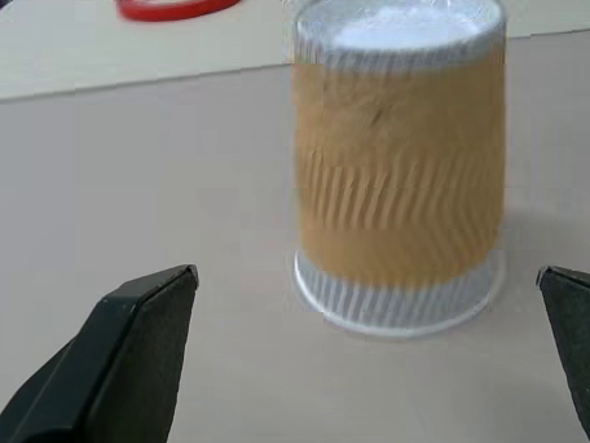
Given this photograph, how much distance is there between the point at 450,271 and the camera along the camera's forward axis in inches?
6.21

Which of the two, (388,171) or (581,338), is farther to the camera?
(388,171)

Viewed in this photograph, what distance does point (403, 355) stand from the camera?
6.15 inches

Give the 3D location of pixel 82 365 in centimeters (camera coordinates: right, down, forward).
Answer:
(-2.7, 1.8, 6.4)

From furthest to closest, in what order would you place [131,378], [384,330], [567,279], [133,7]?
[133,7], [384,330], [567,279], [131,378]

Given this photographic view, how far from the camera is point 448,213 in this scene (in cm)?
14.9

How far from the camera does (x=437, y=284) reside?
0.521ft

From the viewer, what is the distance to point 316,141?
5.83 inches

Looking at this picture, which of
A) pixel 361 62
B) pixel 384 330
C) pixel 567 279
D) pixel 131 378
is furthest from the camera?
pixel 384 330

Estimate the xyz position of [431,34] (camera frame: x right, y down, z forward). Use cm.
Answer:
(3.6, -4.9, 13.4)

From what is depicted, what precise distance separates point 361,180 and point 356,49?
0.035 meters

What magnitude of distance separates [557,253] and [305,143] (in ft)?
0.335

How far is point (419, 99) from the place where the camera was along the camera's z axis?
0.432 feet

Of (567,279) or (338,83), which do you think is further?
(338,83)

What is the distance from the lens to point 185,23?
0.448 meters

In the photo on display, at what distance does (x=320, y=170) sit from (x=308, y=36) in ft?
0.120

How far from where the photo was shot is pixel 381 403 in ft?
0.470

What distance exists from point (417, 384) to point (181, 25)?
390 mm

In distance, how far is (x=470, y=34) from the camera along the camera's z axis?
131 millimetres

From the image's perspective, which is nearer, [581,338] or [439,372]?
[581,338]

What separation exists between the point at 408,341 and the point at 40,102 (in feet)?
1.016

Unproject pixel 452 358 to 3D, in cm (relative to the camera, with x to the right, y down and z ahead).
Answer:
(4.8, 4.2, 15.2)
